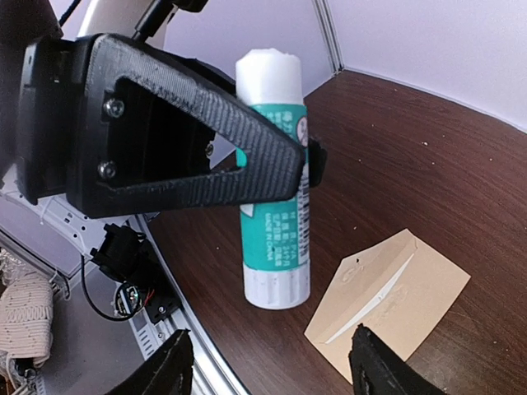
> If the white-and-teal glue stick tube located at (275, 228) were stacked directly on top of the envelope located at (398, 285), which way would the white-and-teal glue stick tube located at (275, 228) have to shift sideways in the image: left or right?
right
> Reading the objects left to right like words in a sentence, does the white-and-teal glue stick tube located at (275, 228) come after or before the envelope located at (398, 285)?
before
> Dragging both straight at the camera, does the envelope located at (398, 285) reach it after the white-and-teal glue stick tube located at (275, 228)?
yes
